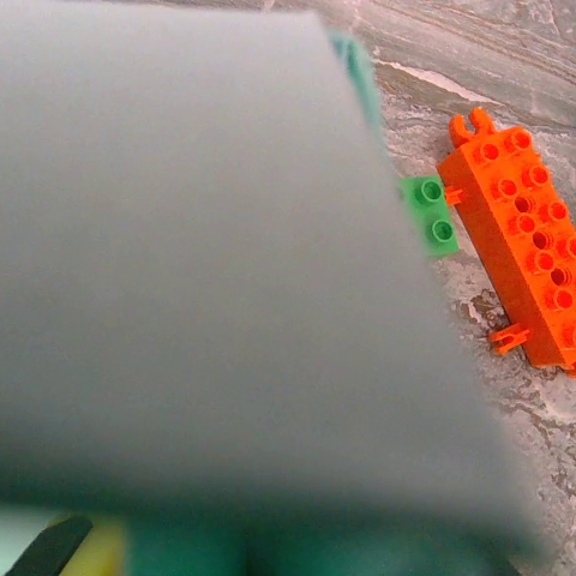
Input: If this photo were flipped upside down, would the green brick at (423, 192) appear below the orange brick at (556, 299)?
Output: yes
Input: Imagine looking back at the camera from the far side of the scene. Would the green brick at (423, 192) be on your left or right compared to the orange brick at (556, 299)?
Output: right
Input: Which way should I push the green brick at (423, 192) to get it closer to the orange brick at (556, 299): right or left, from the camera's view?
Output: right
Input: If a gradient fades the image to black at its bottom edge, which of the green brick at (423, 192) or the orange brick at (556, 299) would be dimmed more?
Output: the orange brick
